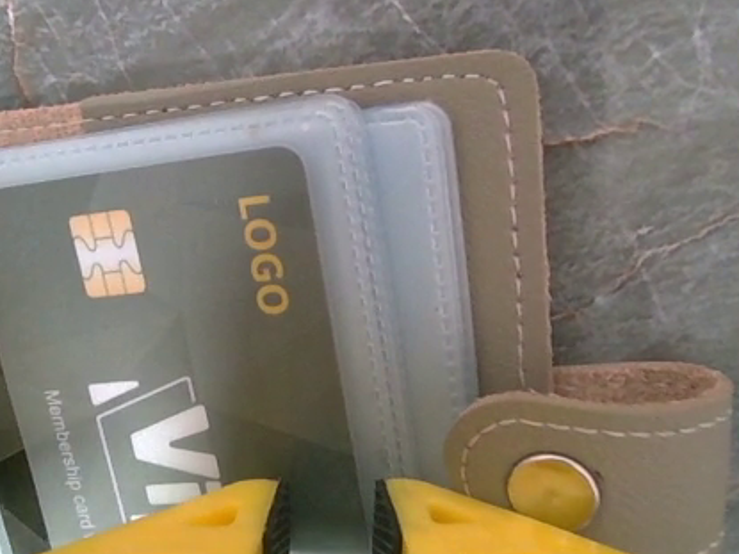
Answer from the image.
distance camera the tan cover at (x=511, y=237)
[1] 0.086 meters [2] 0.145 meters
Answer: 1
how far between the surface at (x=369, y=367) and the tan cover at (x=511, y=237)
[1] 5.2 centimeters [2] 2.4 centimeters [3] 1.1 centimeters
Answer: 2
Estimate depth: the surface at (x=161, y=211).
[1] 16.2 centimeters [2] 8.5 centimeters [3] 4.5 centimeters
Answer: 2
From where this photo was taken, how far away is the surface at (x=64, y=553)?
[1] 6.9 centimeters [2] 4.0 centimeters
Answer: 1
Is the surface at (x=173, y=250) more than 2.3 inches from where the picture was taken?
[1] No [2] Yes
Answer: 2
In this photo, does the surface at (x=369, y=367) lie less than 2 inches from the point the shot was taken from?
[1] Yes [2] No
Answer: 2
